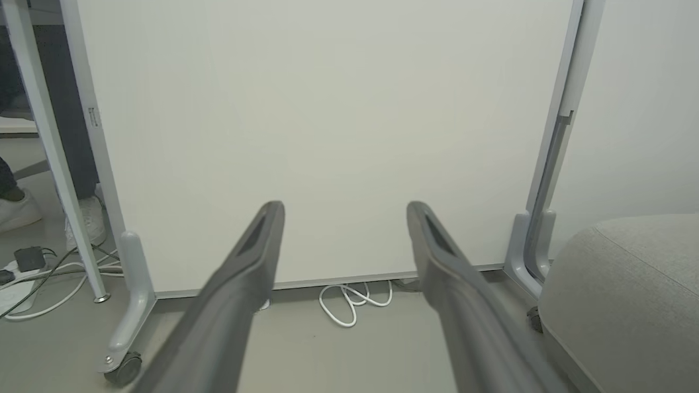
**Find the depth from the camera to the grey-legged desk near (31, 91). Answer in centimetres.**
Estimated at 69.2 cm.

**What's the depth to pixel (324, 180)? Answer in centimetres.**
The depth is 74.0 cm.

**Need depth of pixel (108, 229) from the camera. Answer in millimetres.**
1126 mm.

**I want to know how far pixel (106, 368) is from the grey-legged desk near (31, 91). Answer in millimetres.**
The distance is about 619 mm.

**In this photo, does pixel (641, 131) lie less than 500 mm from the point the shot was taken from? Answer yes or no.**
No.

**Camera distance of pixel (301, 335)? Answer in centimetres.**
The depth is 78.1 cm.

